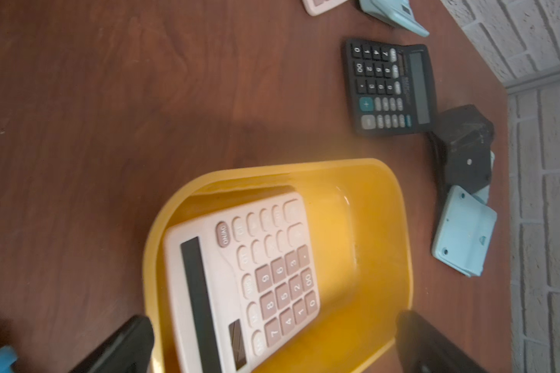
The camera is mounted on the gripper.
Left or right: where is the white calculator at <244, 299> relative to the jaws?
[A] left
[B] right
[A] left
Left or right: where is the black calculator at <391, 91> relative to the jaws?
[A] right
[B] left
[A] right
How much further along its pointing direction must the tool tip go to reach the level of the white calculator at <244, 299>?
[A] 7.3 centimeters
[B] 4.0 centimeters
[A] 7.3 centimeters
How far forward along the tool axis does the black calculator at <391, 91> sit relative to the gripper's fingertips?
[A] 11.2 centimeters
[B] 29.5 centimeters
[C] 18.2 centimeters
[B] 29.5 centimeters
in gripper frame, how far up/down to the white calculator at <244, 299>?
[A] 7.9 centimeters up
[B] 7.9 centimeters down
[B] 7.9 centimeters down
